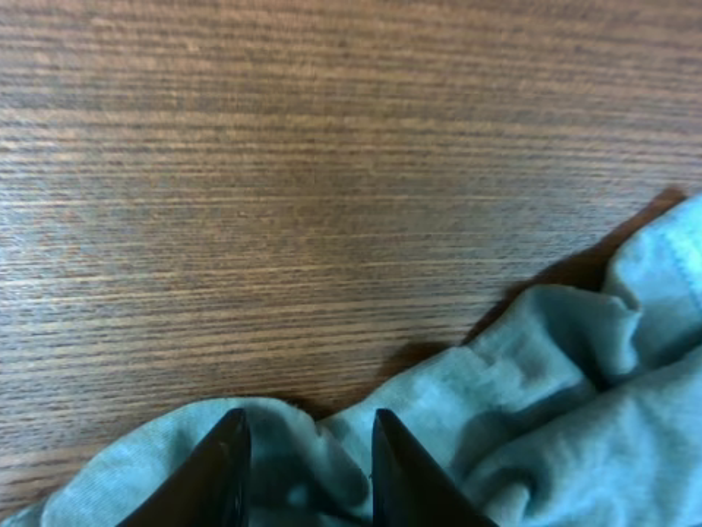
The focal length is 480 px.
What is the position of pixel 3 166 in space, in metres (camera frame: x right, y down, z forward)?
(-0.067, -0.019, 0.086)

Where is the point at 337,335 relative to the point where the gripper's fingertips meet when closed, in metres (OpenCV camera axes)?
(0.005, -0.018, 0.011)

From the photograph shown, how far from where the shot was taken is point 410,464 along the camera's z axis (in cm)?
7.2

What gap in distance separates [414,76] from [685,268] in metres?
0.080

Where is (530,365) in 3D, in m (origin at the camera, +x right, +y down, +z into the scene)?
(0.040, 0.023, 0.109)

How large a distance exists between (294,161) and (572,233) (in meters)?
0.071

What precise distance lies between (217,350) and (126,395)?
20mm

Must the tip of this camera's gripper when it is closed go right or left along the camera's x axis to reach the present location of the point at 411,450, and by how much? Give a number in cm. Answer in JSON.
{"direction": "right", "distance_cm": 1.8}

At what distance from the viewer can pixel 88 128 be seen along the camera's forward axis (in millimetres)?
90

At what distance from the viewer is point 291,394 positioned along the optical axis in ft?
0.341

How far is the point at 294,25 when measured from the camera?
0.101 metres

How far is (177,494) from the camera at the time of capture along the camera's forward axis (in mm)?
61

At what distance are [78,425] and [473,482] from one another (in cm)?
8.6

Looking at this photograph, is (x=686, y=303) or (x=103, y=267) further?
(x=686, y=303)

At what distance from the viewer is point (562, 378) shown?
10.9 cm

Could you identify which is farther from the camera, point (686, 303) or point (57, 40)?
point (686, 303)

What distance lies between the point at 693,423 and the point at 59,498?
0.134 meters

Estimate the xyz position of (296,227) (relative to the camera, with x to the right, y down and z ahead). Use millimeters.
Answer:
(-12, -8, 103)

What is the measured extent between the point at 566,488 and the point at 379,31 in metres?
0.107

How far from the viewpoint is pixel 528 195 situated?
118 millimetres

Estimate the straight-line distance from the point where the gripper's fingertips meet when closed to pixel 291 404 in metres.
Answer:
0.011

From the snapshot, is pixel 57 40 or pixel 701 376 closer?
pixel 57 40

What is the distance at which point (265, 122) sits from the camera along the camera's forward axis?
10.0 centimetres

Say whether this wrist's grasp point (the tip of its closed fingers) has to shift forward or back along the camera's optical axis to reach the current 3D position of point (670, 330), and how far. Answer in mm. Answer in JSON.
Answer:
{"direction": "forward", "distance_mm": 23}

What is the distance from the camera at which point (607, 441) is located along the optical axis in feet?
0.347
